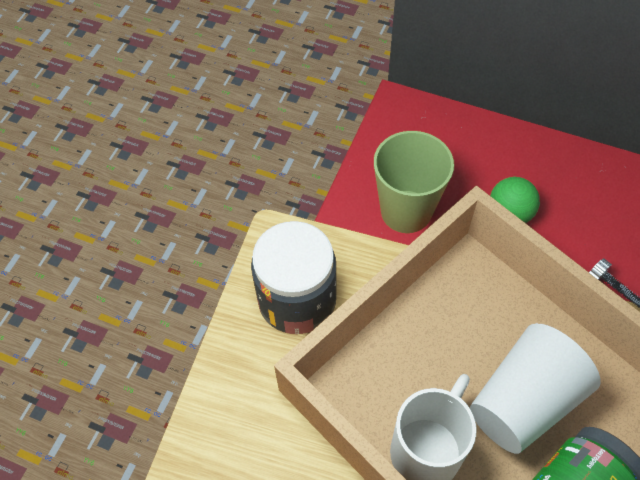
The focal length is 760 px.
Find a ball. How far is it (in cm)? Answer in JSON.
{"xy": [517, 197], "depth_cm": 85.4}
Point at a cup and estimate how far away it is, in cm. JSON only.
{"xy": [414, 174], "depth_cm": 89.6}
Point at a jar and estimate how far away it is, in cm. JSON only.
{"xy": [294, 277], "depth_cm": 75.0}
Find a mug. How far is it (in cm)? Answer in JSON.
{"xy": [433, 433], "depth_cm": 77.0}
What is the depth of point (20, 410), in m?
1.760
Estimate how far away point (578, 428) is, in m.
0.774
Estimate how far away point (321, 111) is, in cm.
218.6
